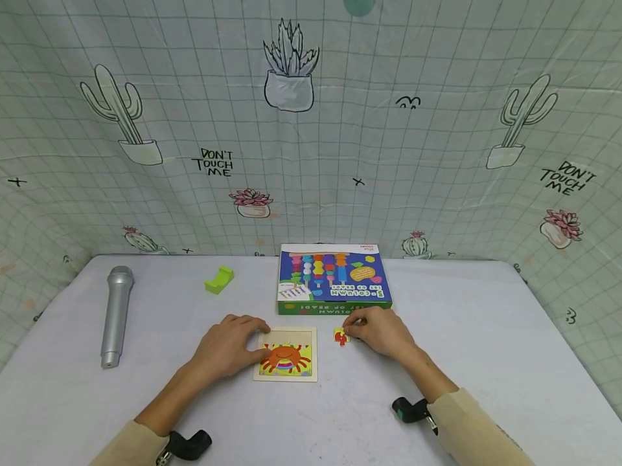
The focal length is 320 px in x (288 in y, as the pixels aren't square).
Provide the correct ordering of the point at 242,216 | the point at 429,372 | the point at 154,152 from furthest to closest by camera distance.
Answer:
the point at 242,216, the point at 154,152, the point at 429,372

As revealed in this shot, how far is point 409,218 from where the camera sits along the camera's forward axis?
2.157 ft

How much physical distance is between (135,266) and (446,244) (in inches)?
27.44

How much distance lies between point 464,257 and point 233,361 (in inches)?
23.17

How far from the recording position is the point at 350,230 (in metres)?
0.69

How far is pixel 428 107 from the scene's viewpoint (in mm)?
470

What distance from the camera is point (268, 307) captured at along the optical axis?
0.65m

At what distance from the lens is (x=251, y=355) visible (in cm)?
52.0

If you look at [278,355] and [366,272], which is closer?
[278,355]

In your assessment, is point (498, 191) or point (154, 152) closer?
point (154, 152)

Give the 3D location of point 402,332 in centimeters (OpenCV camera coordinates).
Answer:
(14.9, 18.2, 52.1)

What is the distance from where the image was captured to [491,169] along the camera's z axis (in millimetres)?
569

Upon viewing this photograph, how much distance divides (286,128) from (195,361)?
420 mm

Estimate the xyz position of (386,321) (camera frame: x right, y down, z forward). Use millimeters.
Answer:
(127, 166, 536)

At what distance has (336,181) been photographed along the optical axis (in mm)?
589

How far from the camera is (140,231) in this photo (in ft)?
2.16

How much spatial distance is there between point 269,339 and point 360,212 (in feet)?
1.07

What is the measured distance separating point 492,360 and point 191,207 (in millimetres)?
638

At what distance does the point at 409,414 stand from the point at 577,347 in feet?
1.21

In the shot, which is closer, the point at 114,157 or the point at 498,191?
the point at 114,157

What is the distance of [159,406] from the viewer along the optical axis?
40.5cm

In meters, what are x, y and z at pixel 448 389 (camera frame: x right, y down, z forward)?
(0.188, 0.239, 0.438)

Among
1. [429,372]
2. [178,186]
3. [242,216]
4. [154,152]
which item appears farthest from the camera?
[242,216]
